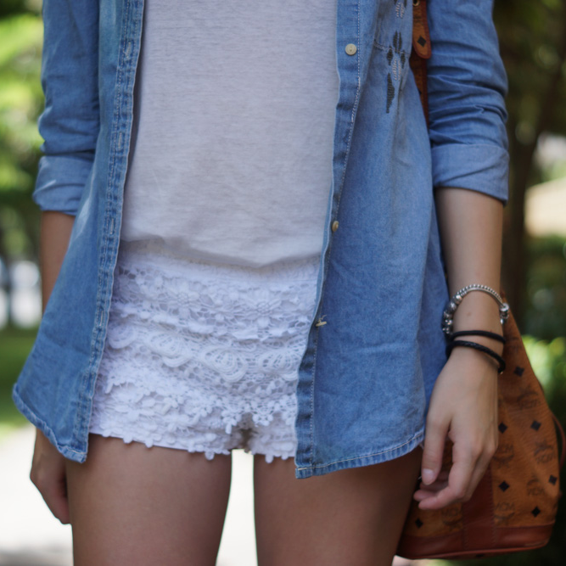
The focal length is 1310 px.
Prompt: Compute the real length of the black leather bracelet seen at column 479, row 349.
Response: I'd put the black leather bracelet seen at column 479, row 349 at 0.06 m.

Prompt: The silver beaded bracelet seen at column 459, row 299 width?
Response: Around 0.06 m across.

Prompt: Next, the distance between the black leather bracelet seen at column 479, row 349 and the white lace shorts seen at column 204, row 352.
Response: 0.27 m or so.

